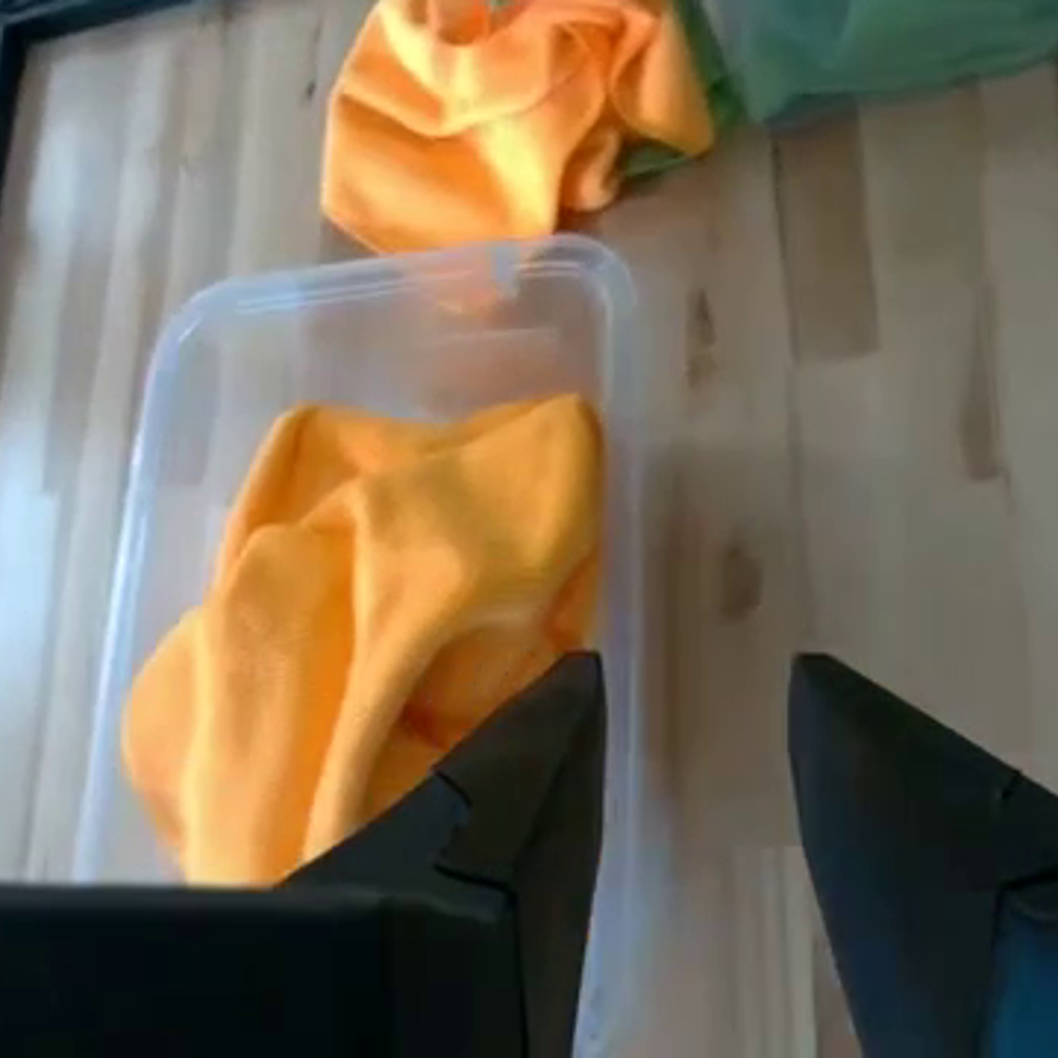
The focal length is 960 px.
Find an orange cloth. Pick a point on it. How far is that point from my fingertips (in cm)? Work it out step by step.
Where the fingertips would meet: pixel (709, 703), depth: about 11.0 cm
Orange cloth: pixel (395, 606), depth: about 27.0 cm
Ahead = object depth - fingertip depth = 27.0 - 11.0 = 16.0 cm
Right of the fingertips: about -7.4 cm
Down from the fingertips: about 0.1 cm
Straight-line distance = sqrt(ahead^2 + right^2 + down^2) = sqrt(16.0^2 + (-7.4)^2 + 0.1^2) = 17.6 cm
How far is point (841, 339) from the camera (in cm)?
43.5
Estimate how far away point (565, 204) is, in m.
0.481
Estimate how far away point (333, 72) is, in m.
0.560
